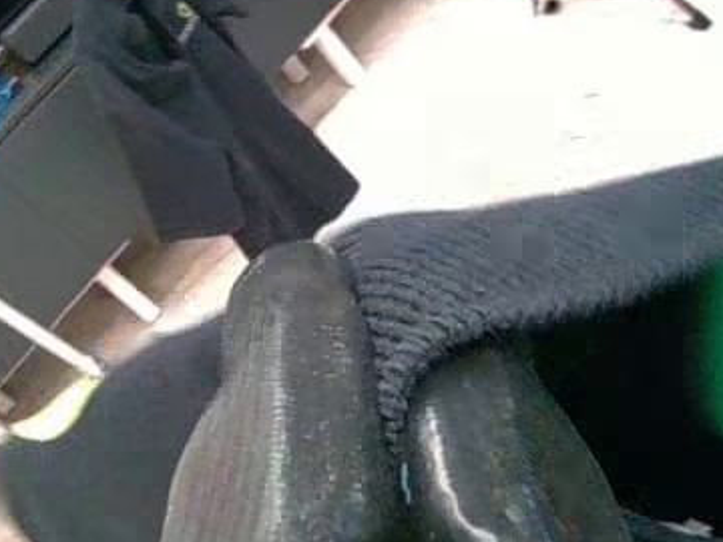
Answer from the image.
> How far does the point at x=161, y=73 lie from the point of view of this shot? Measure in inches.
40.1 inches.
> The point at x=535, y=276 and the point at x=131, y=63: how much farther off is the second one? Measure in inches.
35.9 inches.
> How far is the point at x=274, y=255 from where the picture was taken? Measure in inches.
3.2 inches.
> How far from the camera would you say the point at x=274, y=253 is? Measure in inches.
3.3 inches.
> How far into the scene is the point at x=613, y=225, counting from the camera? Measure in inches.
3.2 inches.
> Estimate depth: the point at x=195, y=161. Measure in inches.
41.5 inches.
